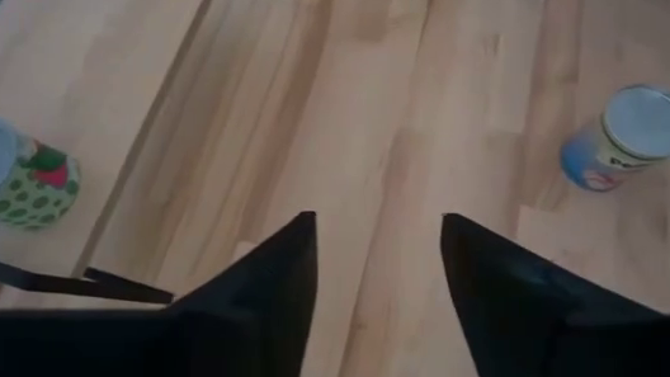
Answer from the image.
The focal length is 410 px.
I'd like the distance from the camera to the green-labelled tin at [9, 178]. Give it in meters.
Its depth is about 0.258 meters.

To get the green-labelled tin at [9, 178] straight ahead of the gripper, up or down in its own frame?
Move the gripper down.

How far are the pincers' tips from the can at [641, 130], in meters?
That's about 0.332 meters.

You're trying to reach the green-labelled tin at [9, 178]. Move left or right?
My answer: left.

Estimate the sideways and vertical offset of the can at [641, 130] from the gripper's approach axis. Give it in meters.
Move 0.233 meters to the right and 0.034 meters down.

